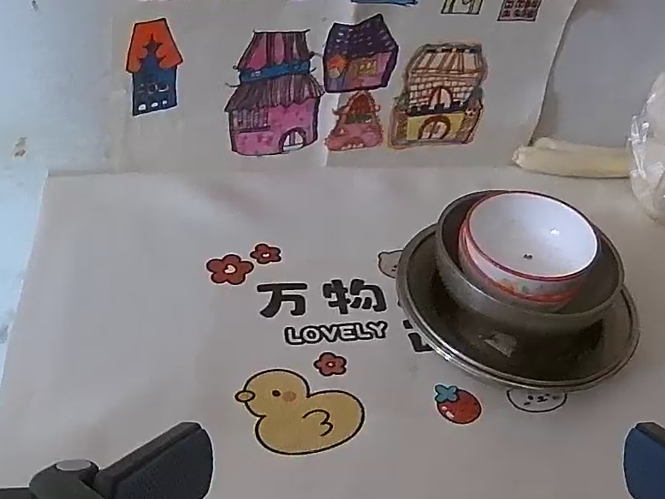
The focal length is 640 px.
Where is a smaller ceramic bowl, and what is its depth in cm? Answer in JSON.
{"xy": [527, 246], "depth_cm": 40.9}
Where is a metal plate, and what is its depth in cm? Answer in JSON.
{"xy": [574, 363], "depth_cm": 38.3}
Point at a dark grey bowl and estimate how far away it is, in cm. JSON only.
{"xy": [603, 282], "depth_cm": 39.7}
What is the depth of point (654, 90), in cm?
54.0
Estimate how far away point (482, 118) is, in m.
0.570
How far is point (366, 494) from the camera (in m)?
0.322
